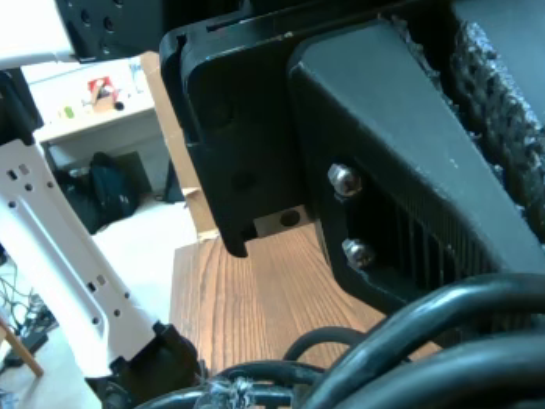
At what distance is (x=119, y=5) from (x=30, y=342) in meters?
2.494

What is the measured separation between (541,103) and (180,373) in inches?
16.09

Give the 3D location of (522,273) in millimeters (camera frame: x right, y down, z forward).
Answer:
(33, 9, 65)

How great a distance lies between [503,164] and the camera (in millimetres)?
87

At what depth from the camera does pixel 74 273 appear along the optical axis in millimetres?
396

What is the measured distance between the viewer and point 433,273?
0.316 ft

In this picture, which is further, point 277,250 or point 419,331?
point 277,250

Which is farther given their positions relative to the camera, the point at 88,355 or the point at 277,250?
the point at 277,250

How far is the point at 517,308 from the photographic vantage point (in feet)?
0.207

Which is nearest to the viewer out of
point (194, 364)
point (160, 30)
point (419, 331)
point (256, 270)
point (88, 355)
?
point (419, 331)

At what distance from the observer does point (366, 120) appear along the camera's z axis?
0.277ft

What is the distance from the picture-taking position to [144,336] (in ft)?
1.385

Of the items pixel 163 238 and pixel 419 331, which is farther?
pixel 163 238

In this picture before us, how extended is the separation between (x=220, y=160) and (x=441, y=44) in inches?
2.07

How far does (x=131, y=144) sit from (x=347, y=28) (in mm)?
3577

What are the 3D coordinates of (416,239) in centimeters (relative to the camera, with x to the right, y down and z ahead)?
(2.7, 0.7, 9.6)

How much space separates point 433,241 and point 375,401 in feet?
0.137

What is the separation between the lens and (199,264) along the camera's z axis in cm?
90.9

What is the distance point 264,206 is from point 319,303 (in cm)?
59.6

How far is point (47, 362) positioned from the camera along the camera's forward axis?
2.221 meters

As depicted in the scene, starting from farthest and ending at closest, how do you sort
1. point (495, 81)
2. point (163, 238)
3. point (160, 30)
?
point (163, 238) > point (160, 30) > point (495, 81)

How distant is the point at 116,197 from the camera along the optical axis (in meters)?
3.365

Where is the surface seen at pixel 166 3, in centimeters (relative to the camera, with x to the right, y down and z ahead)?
(-3.9, -7.4, 18.9)
